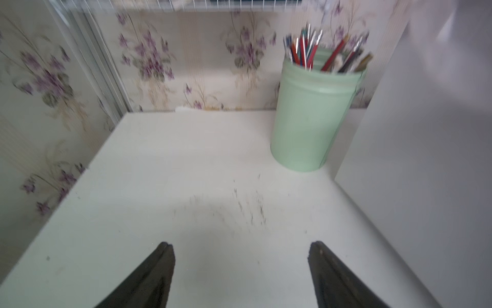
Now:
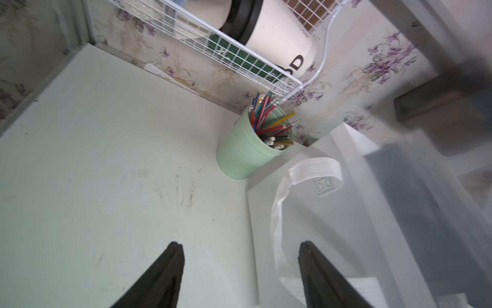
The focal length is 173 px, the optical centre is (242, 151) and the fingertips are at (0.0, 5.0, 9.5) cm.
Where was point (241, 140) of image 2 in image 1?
[295, 97]
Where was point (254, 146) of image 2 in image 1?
[317, 91]
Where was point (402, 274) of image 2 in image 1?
out of view
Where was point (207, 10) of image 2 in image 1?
out of view
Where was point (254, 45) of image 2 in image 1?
out of view
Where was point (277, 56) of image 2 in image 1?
out of view
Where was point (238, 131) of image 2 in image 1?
[286, 92]
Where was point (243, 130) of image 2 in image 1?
[292, 83]
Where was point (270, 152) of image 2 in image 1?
[345, 85]
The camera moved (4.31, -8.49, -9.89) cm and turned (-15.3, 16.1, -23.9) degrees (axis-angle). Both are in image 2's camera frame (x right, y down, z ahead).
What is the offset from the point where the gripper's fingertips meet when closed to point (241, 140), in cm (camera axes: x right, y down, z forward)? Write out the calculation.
Match in image 1: (295, 97)
Lens distortion: small
Corrected for the turn = (295, 97) rotated by (15.3, -16.1, 23.9) degrees = (276, 66)
Shift in y = 66 - 140 = -74 px
Pixels from centre = 66 - 151 = -85 px
Depth = (focal length * move down - pixels from centre * move ahead) / shift = (173 * (-8.49) - (-85) * (-9.89)) / (-74) = (-1468.77 - 840.65) / (-74) = -2309.42 / (-74) = 31.2 cm
Right of the camera = (x - centre x) * depth / focal length = (241 - 242) * 31.2 / 173 = -0.2 cm
Down from the camera = (y - centre y) * depth / focal length = (140 - 151) * 31.2 / 173 = -2.0 cm
From the fingertips = (right, down, depth) - fingertips = (-0.2, -2.0, 31.2) - (0.0, 5.0, 9.5) = (-0.2, -7.0, 21.7) cm
Is that point where the fingertips would close? no
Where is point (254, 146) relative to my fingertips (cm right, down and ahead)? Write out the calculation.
Match in image 1: (317, 91)
Lens distortion: small
Corrected for the turn = (317, 91) rotated by (15.3, -16.1, 23.9) degrees = (297, 71)
Shift in y = 71 - 146 = -75 px
Pixels from centre = 71 - 151 = -80 px
Depth = (focal length * move down - pixels from centre * move ahead) / shift = (173 * (-8.49) - (-80) * (-9.89)) / (-75) = (-1468.77 - 791.2) / (-75) = -2259.97 / (-75) = 30.1 cm
Right of the camera = (x - centre x) * depth / focal length = (254 - 242) * 30.1 / 173 = 2.1 cm
Down from the camera = (y - centre y) * depth / focal length = (146 - 151) * 30.1 / 173 = -0.9 cm
From the fingertips = (right, down, depth) - fingertips = (2.1, -0.9, 30.1) - (0.0, 5.0, 9.5) = (2.1, -5.9, 20.6) cm
Is that point where the fingertips would close? no
